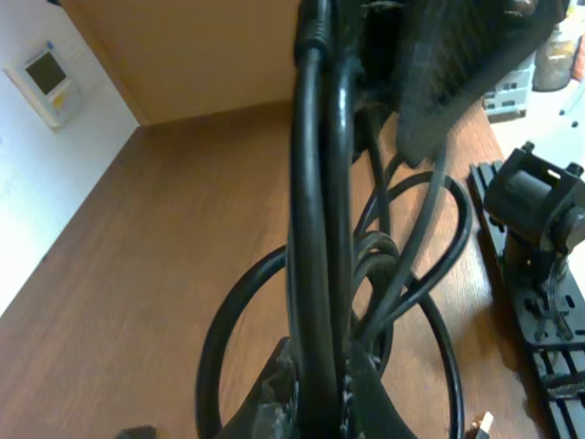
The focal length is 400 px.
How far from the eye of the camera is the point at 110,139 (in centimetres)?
94.9

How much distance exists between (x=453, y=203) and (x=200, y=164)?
20.11 inches

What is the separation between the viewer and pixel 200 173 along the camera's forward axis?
80.6 centimetres

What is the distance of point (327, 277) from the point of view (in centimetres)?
8.2

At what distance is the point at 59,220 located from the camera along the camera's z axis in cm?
78.9

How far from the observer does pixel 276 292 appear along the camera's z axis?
1.773 ft

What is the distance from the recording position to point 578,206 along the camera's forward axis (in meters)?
0.326

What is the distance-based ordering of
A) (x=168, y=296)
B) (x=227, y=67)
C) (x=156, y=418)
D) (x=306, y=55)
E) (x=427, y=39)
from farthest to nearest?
(x=227, y=67) > (x=168, y=296) > (x=156, y=418) > (x=427, y=39) > (x=306, y=55)

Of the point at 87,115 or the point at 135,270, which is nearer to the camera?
the point at 135,270

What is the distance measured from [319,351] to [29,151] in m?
0.831

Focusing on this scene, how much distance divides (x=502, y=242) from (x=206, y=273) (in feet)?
1.350

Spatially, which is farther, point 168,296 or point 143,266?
point 143,266

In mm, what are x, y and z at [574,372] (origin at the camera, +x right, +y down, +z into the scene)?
(268, 145, 350)

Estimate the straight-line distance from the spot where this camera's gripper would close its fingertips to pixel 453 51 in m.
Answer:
0.098

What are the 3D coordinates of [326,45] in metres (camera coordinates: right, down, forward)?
(0.008, -0.040, 0.090)

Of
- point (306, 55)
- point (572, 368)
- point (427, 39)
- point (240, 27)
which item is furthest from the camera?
point (240, 27)

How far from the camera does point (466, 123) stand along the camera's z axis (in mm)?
696

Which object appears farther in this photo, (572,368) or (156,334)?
(156,334)

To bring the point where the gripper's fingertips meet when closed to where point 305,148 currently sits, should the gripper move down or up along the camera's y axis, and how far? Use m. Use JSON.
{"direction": "up", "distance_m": 0.049}

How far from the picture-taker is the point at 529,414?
351 millimetres

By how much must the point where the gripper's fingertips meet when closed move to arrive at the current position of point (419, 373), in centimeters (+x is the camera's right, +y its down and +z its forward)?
(12.8, 13.0, 31.3)

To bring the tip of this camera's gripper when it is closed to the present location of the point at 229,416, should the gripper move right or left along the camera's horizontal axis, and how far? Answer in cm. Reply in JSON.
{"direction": "left", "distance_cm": 7.5}

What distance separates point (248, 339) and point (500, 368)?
0.290 metres

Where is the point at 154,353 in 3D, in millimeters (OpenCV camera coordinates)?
(-177, 172, 526)

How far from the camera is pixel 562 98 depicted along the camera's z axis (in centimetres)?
205.5

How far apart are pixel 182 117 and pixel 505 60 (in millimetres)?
989

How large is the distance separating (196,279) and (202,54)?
550mm
